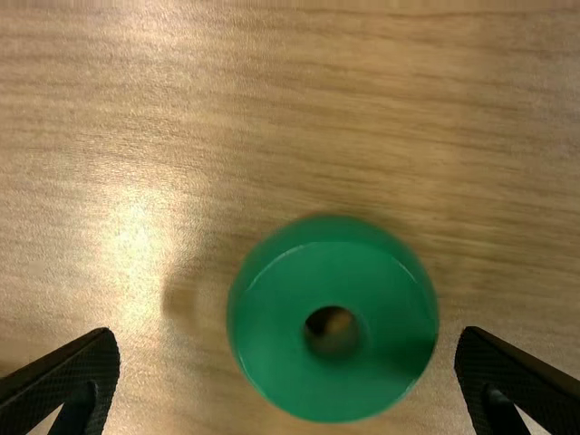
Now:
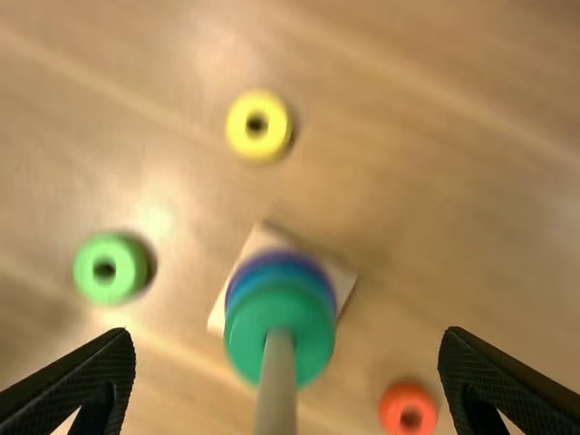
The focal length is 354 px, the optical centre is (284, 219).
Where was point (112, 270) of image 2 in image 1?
out of view
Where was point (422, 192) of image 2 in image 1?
[64, 148]
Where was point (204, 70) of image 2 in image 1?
out of view
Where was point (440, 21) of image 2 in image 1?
out of view
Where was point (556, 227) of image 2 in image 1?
[438, 132]
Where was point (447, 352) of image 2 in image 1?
on the gripper
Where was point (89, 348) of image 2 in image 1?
on the gripper
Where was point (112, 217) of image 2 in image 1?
out of view
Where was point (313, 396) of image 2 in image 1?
out of view
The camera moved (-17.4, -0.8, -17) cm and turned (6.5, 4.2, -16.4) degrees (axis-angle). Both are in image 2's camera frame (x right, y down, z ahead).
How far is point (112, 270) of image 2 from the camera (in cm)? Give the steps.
Same point in image 1: out of view, so can't triangulate
Depth ≈ 27.1 cm
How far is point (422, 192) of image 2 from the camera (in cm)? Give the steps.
Same point in image 1: (64, 148)
Lens distortion: small
Without the rotation = (64, 148) rotated by (-6.5, -4.2, 16.4) degrees = (58, 122)
Shift in x = 58 - 422 = -364 px
Pixels from centre = 58 - 284 = -226 px
Depth = (focal length * move right - pixels from centre * move ahead) / shift = (354 * (-17.4) - (-226) * (-17)) / (-364) = (-6159.6 - 3842) / (-364) = -10001.6 / (-364) = 27.5 cm
